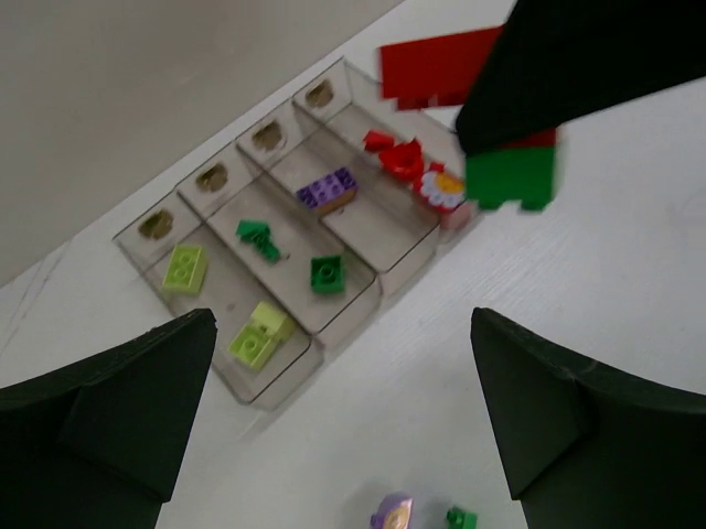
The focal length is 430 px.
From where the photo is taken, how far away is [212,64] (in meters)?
0.480

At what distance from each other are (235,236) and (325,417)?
22.3 cm

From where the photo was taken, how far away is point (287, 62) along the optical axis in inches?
21.53

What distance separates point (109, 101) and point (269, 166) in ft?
0.572

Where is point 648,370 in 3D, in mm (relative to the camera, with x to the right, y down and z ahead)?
(252, 86, 368)

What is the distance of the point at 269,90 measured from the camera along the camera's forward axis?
1.839 feet

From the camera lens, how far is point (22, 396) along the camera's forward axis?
77 mm

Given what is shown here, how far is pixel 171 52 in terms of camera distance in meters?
0.441

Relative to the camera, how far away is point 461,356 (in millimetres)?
395

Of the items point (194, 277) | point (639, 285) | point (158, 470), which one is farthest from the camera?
point (194, 277)

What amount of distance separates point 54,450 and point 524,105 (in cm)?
14.9

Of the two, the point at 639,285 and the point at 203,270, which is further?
the point at 203,270

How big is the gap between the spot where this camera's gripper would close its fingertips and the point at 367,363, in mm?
266

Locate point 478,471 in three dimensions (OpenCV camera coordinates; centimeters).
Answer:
(10.1, 16.6, 35.5)

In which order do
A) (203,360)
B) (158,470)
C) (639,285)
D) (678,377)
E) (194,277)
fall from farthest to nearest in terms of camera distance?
1. (194,277)
2. (639,285)
3. (678,377)
4. (203,360)
5. (158,470)

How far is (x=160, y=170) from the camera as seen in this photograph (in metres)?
0.533

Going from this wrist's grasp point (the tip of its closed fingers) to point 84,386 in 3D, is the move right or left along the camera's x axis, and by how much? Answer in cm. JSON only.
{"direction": "left", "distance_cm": 4.6}

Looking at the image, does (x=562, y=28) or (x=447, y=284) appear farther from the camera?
(x=447, y=284)

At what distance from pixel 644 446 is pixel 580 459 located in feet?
0.065

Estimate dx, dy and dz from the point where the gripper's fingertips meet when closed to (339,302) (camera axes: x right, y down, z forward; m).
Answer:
(-0.011, 0.016, 0.284)

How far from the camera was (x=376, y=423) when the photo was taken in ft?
1.252

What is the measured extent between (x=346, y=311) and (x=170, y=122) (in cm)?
31.7

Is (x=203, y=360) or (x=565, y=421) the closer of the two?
(x=565, y=421)

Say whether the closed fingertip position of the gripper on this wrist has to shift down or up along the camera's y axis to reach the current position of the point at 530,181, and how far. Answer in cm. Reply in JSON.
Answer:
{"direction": "up", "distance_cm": 4.8}

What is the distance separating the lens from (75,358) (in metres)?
0.450

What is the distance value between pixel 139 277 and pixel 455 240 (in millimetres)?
348

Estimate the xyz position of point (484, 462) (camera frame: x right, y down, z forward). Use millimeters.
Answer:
(107, 160, 357)
